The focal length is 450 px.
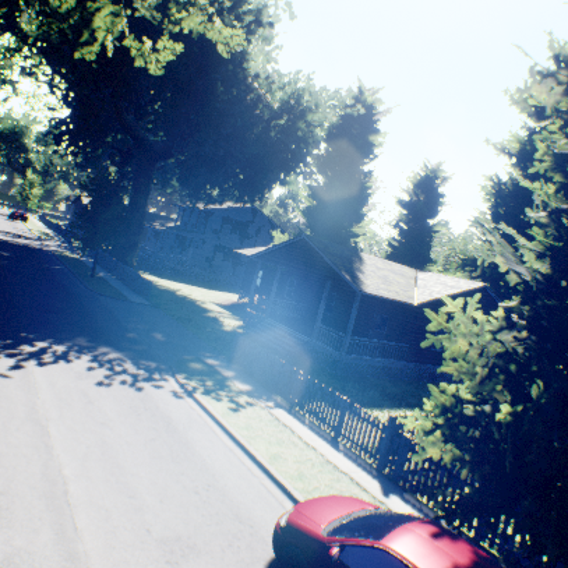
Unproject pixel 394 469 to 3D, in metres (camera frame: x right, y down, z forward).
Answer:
(3.04, 5.01, 12.39)

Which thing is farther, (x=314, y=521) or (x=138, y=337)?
(x=138, y=337)

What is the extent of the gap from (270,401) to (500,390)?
847cm

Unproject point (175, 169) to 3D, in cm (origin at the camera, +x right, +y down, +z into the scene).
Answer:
(-1087, -1168, 4497)

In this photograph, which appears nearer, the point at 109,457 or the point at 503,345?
the point at 503,345

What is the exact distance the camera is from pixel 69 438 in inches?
409

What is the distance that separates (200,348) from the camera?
21134mm

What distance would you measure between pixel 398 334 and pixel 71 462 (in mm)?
20163

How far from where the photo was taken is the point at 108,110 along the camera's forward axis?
36257 mm

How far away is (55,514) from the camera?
7913mm

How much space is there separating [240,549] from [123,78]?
101ft

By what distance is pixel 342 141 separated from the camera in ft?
115

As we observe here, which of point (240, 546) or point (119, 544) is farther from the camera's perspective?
point (240, 546)

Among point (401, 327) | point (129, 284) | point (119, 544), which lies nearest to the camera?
point (119, 544)

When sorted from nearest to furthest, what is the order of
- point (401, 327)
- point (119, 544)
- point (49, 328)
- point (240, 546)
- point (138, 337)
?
point (119, 544), point (240, 546), point (49, 328), point (138, 337), point (401, 327)

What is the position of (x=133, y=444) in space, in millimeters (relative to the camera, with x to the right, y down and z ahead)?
(-3465, 3678, 10849)

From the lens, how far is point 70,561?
23.0ft

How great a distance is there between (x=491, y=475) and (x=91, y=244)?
29.5 meters

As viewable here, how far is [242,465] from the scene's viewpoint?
1117 centimetres

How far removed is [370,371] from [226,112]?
2602cm

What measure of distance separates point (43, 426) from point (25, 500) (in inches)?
112

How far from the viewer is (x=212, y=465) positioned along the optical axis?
35.5 ft

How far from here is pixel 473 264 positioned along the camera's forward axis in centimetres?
3418
